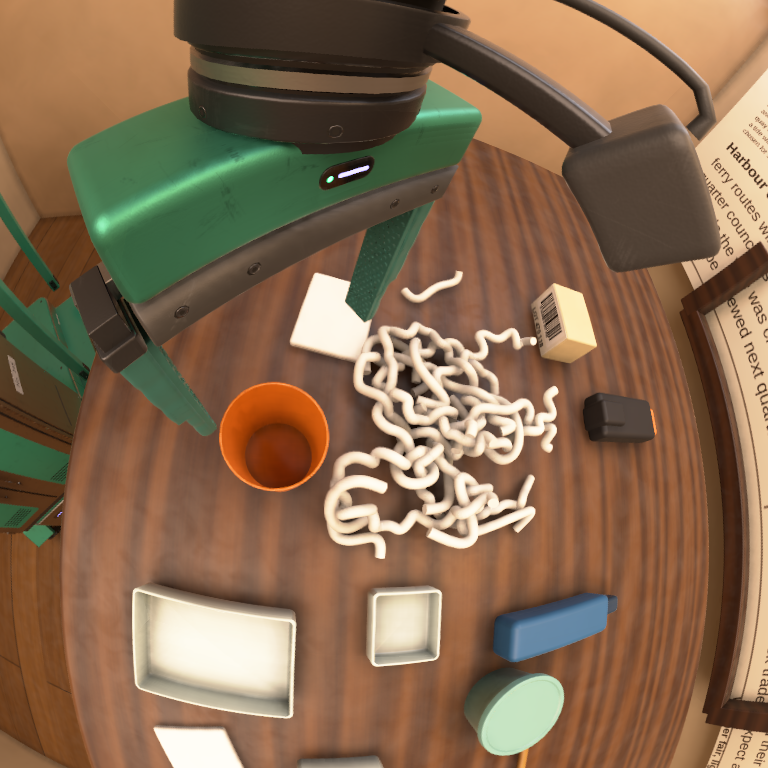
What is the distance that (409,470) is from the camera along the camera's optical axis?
344 mm

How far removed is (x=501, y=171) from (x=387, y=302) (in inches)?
19.29

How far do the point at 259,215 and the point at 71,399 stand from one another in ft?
2.953

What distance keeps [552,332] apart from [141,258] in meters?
0.462

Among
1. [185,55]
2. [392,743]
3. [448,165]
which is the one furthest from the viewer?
[185,55]

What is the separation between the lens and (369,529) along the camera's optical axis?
28.6 centimetres

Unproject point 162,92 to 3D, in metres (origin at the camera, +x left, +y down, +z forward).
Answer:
(0.739, -0.973, 0.693)

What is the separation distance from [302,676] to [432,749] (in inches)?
7.19

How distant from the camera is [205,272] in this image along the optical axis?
0.251 feet

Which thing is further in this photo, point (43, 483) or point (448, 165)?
point (43, 483)

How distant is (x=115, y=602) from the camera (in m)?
0.215

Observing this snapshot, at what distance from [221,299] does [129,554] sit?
1.006 ft

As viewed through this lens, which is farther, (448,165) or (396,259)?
(396,259)

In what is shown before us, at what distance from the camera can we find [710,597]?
1.770 ft

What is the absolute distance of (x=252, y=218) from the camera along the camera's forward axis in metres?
0.072

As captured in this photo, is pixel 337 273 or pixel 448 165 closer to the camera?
pixel 448 165

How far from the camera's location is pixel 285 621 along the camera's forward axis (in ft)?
0.762

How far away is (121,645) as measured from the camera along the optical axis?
19.8 cm

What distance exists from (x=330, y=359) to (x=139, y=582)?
0.305 meters

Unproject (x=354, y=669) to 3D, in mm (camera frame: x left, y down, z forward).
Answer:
(28, 275, 254)

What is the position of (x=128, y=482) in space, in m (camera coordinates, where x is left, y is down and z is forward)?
(0.247, 0.095, 0.263)

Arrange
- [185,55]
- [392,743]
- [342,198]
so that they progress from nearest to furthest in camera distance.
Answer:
1. [342,198]
2. [392,743]
3. [185,55]

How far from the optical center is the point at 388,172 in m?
0.094
